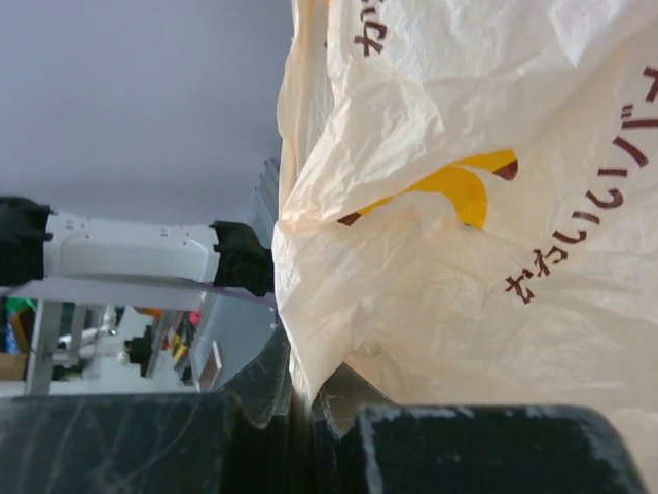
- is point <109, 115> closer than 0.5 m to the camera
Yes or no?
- no
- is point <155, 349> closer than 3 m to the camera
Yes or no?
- yes
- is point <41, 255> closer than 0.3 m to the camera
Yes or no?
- no
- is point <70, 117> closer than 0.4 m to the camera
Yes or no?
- no
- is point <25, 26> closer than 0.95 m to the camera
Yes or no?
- yes
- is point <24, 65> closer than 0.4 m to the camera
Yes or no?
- no
